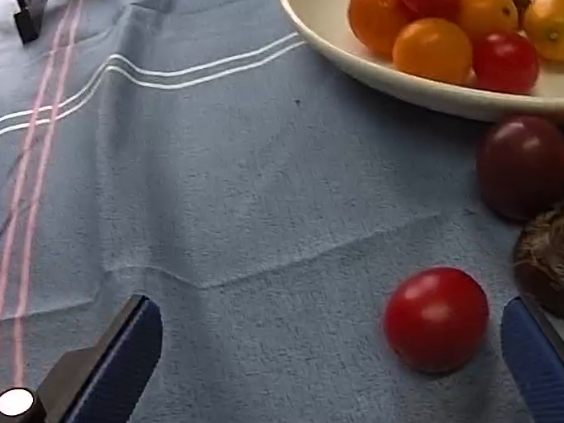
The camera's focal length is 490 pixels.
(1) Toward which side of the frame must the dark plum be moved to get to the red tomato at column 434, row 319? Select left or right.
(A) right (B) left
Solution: B
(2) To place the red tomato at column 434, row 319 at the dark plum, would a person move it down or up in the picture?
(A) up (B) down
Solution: A
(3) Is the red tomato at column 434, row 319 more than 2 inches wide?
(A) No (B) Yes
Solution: A
